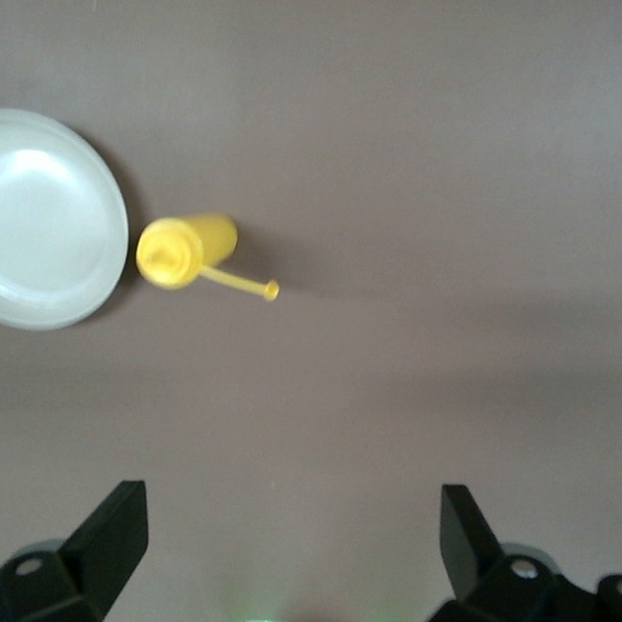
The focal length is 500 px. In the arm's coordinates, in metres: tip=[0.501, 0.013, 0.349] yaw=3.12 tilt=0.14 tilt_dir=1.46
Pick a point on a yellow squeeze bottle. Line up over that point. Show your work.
Yellow squeeze bottle: at (179, 249)
Going straight down, the gripper lands at: (320, 285)
Gap right in the image ≈ -0.097 m
Gap up in the image ≈ 0.054 m
Image right, in the arm's axes = (cos(yaw), sin(yaw)) = (cos(3.12), sin(3.12)) = (-1.000, 0.022)
Image up, in the arm's axes = (-sin(yaw), cos(yaw)) = (-0.022, -1.000)
Move = gap right * image right + gap up * image up = -0.097 * (-1.000, 0.022) + 0.054 * (-0.022, -1.000) = (0.096, -0.056) m
Goal = tip + move = (0.501, 0.013) + (0.096, -0.056) = (0.597, -0.043) m
Distance to move = sqrt(0.096^2 + (-0.056)^2) = 0.111 m
Lined up before the move (within 0.02 m)? 0.111 >= 0.02, so no
